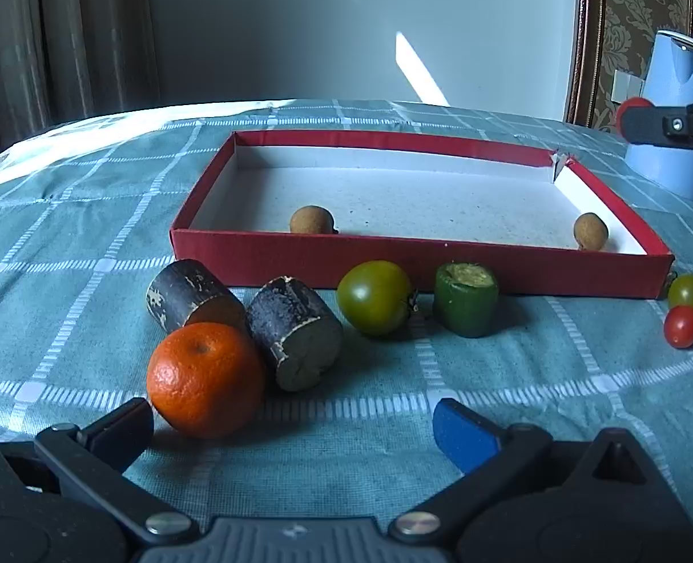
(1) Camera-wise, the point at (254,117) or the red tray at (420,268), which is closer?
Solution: The red tray at (420,268) is nearer.
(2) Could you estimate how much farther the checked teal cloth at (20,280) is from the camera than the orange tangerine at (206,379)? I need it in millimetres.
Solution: 80 mm farther.
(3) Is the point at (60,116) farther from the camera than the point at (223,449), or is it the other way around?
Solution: That would be the point at (60,116).
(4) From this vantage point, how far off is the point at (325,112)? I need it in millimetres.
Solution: I'd estimate 554 mm.
